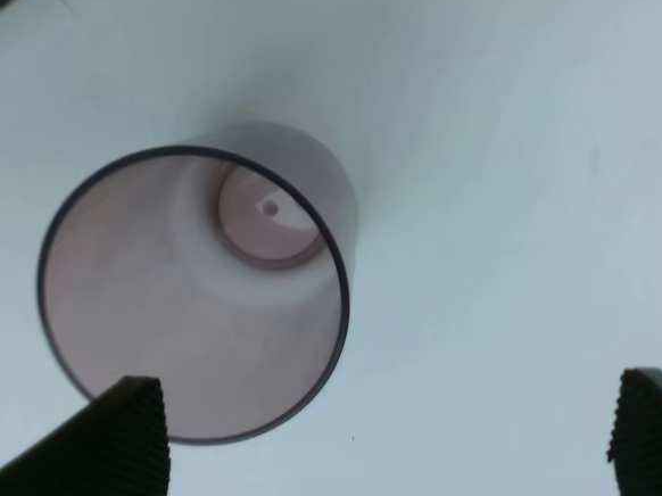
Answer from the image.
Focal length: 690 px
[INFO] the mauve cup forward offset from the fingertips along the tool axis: 98 mm
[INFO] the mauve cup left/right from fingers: Left 59 mm
